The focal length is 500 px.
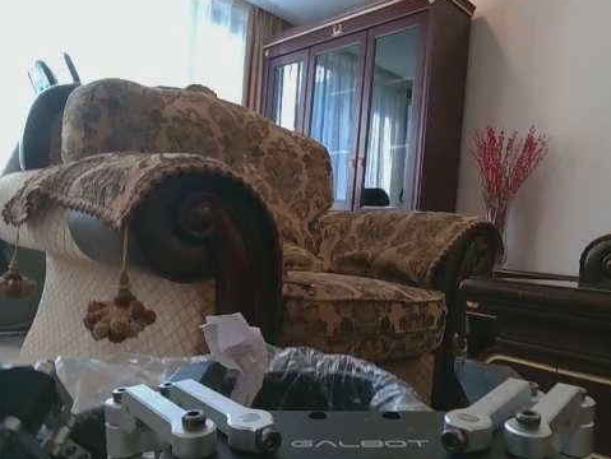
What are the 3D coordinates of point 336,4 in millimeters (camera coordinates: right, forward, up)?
(224, 3702, 1642)

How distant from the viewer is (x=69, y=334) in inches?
50.14

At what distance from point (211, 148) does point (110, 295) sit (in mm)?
585

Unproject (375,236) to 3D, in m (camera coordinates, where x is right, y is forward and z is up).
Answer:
(0.225, 1.600, -0.024)

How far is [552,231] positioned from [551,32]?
109.6 cm

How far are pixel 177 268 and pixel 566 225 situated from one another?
7.667 feet

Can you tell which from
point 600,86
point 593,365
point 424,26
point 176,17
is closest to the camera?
point 593,365

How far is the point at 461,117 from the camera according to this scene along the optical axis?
9.957 ft

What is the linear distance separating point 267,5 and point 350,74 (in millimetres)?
1119

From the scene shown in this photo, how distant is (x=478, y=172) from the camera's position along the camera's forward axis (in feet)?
9.726

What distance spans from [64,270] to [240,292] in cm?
65.2

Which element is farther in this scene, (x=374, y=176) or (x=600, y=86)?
(x=374, y=176)

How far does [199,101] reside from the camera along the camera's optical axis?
1.587 m

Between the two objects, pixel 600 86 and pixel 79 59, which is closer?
pixel 600 86

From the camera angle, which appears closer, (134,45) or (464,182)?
(464,182)

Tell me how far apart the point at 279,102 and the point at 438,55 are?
51.33 inches

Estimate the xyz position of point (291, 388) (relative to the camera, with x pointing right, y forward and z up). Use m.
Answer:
(-0.010, 0.366, -0.118)

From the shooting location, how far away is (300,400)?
365 mm

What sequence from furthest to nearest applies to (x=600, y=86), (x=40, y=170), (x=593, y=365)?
(x=600, y=86) > (x=40, y=170) > (x=593, y=365)

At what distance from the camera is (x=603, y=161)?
2467mm

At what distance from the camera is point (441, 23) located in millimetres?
2864

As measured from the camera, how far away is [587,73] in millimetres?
2571

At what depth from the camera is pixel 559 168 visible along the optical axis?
2.623 m
